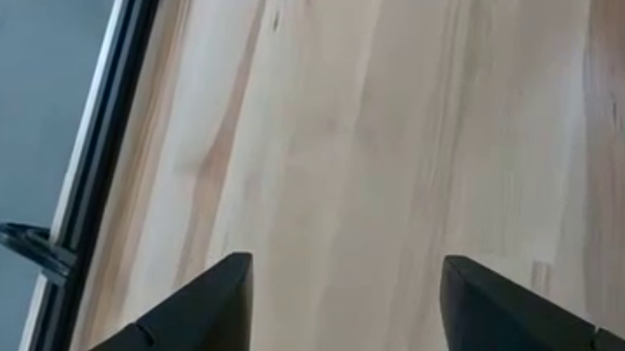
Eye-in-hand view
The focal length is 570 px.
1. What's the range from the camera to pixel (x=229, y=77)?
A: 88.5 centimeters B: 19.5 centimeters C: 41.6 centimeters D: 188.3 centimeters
C
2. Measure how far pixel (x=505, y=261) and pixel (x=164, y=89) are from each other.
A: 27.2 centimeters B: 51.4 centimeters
A
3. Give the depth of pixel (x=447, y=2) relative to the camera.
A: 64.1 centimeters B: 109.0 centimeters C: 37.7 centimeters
C
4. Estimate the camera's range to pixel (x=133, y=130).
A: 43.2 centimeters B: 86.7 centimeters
A
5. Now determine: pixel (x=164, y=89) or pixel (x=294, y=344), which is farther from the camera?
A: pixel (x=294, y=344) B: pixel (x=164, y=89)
B
